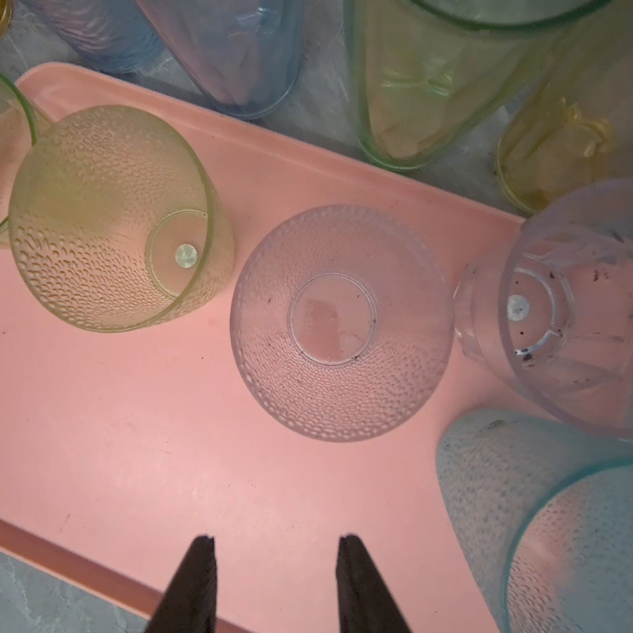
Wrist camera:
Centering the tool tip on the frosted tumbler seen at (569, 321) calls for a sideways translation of 6.0 inches right.
